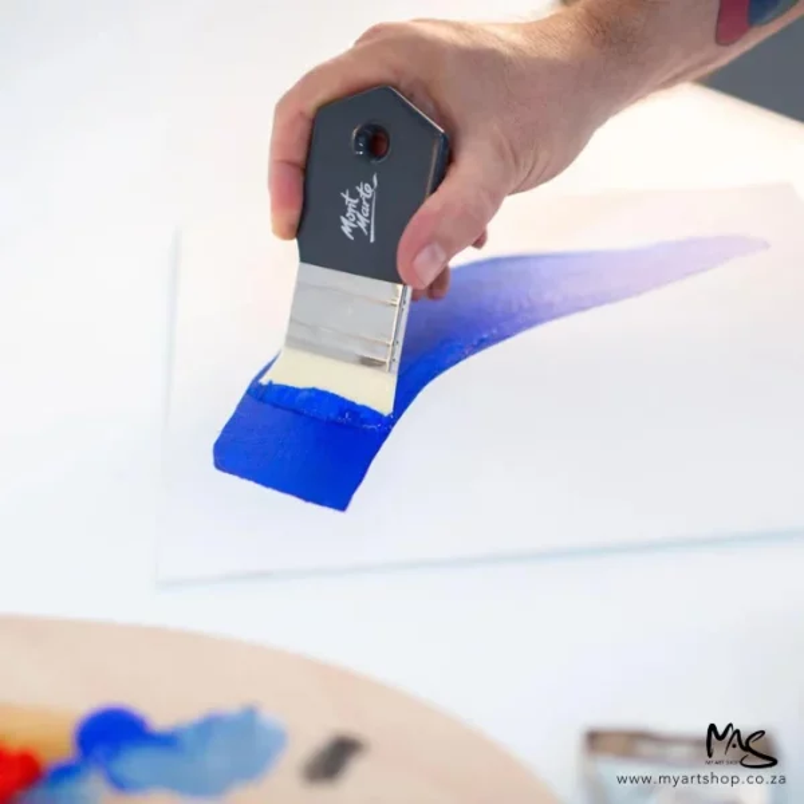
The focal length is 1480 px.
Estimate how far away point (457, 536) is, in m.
0.57
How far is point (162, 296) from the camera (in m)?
0.70
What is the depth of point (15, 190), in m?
0.78
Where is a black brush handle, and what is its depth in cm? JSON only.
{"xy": [367, 181], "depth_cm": 59.9}
